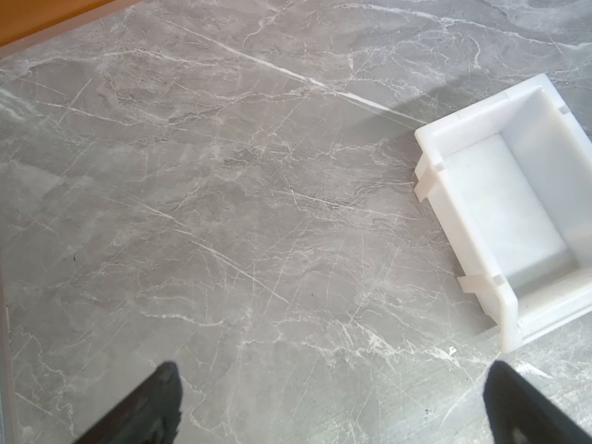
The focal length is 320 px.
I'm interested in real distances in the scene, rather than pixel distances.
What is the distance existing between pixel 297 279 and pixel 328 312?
4.2 centimetres

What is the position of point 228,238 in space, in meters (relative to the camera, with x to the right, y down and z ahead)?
(-0.067, 0.015, 0.340)

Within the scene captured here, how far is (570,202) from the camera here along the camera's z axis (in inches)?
9.74

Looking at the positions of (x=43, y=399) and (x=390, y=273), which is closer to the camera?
(x=390, y=273)

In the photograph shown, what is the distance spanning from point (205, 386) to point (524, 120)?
1.224 feet

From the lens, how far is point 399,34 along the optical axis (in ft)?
1.141

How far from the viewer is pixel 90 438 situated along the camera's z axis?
0.244 feet

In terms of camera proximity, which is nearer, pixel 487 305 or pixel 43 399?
pixel 487 305

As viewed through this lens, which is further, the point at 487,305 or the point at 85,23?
the point at 85,23

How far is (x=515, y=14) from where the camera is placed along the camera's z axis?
0.323 metres

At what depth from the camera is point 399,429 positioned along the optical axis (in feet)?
0.899

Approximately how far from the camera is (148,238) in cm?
35.8

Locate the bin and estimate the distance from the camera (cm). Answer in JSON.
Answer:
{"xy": [544, 152], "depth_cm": 25.5}

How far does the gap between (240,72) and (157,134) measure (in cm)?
11.7

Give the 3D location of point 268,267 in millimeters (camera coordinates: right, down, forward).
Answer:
(-25, 41, 326)

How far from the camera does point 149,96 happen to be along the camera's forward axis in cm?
39.5

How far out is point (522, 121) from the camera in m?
0.263
